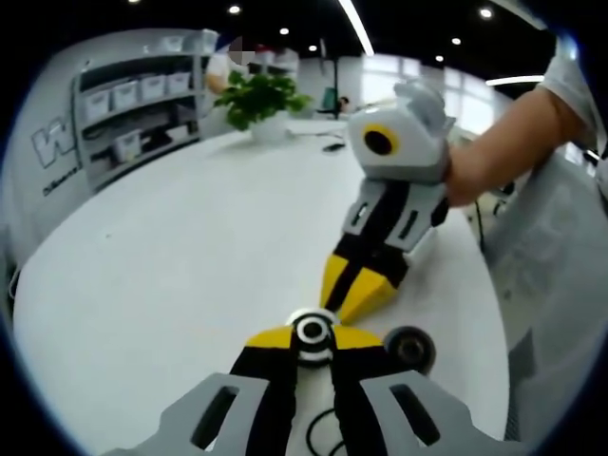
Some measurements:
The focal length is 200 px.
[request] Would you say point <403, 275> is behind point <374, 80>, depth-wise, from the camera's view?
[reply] No.
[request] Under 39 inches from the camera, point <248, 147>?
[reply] Yes.
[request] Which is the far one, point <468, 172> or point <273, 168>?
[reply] Point <273, 168> is more distant.
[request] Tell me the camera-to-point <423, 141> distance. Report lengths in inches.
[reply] About 4.5 inches from the camera.
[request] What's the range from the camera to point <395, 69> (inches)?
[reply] Looks like 120.2 inches.
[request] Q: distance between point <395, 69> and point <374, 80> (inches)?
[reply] Somewhere around 23.6 inches.
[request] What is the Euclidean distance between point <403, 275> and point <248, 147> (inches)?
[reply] Looks like 27.6 inches.
